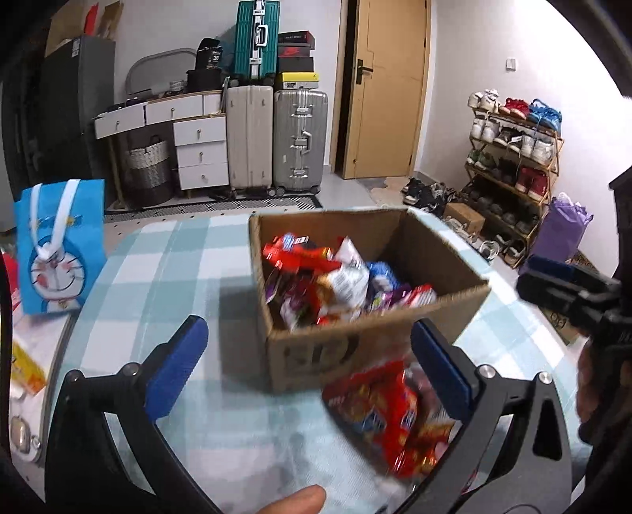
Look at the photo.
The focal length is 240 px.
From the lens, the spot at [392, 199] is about 192 cm away.
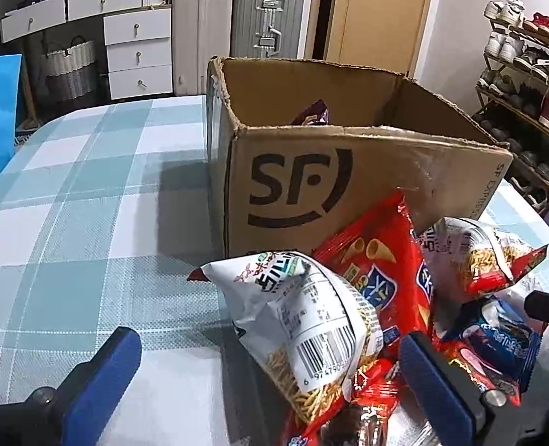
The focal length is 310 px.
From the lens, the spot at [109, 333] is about 16 cm away.
